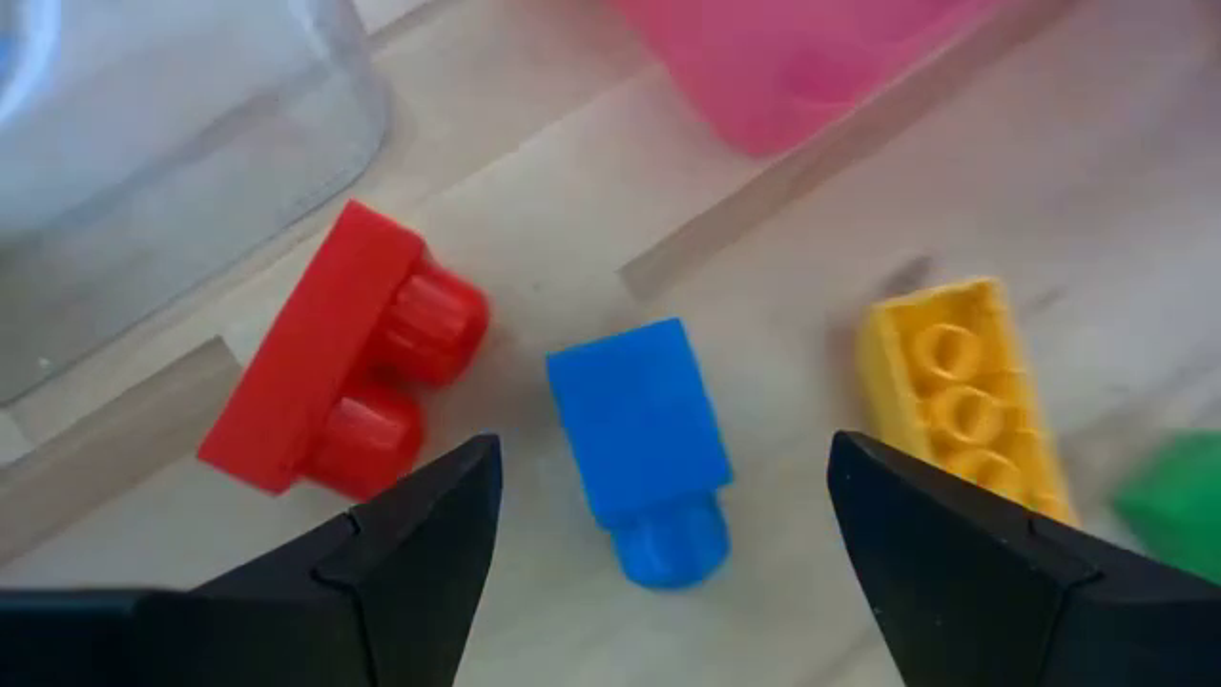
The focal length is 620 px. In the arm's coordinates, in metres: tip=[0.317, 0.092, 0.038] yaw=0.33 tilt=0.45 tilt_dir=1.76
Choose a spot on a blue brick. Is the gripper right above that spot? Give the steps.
Blue brick: at (641, 449)
Going straight down, the gripper lands at: (655, 449)
Error right in the image ≈ -0.002 m
Error up in the image ≈ 0.000 m
Image right, in the arm's axes = (cos(yaw), sin(yaw)) = (cos(0.33), sin(0.33)) = (0.946, 0.324)
Image up, in the arm's axes = (-sin(yaw), cos(yaw)) = (-0.324, 0.946)
Move = error right × image right + error up × image up = -0.002 × (0.946, 0.324) + 0.000 × (-0.324, 0.946) = (-0.002, -0.001) m
Target = tip + move = (0.317, 0.092) + (-0.002, -0.001) = (0.315, 0.091) m
Distance to move = √((-0.002)² + (-0.001)²) = 0.002 m
Lined up (within 0.02 m)? 0.002 < 0.02, so yes
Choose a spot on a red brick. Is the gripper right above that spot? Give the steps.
Red brick: at (344, 353)
Going straight down, the gripper lands at: (655, 449)
Error right in the image ≈ -0.066 m
Error up in the image ≈ 0.020 m
Image right, in the arm's axes = (cos(yaw), sin(yaw)) = (cos(0.33), sin(0.33)) = (0.946, 0.324)
Image up, in the arm's axes = (-sin(yaw), cos(yaw)) = (-0.324, 0.946)
Move = error right × image right + error up × image up = -0.066 × (0.946, 0.324) + 0.020 × (-0.324, 0.946) = (-0.069, -0.002) m
Target = tip + move = (0.317, 0.092) + (-0.069, -0.002) = (0.248, 0.090) m
Distance to move = √((-0.069)² + (-0.002)²) = 0.069 m
Lined up (within 0.02 m)? 0.069 ≥ 0.02, so no
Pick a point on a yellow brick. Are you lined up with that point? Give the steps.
Yellow brick: at (962, 390)
Going straight down, the gripper lands at: (655, 449)
Error right in the image ≈ 0.076 m
Error up in the image ≈ 0.013 m
Image right, in the arm's axes = (cos(yaw), sin(yaw)) = (cos(0.33), sin(0.33)) = (0.946, 0.324)
Image up, in the arm's axes = (-sin(yaw), cos(yaw)) = (-0.324, 0.946)
Move = error right × image right + error up × image up = 0.076 × (0.946, 0.324) + 0.013 × (-0.324, 0.946) = (0.068, 0.037) m
Target = tip + move = (0.317, 0.092) + (0.068, 0.037) = (0.385, 0.129) m
Distance to move = √(0.068² + 0.037²) = 0.077 m
Lined up (within 0.02 m)? 0.077 ≥ 0.02, so no
